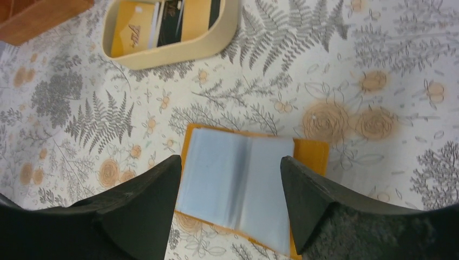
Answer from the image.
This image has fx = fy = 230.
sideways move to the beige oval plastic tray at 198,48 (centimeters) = left: 3.7
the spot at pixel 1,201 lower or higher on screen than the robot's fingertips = lower
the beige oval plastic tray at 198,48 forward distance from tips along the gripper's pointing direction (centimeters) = 15.8
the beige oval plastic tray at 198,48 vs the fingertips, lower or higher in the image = higher
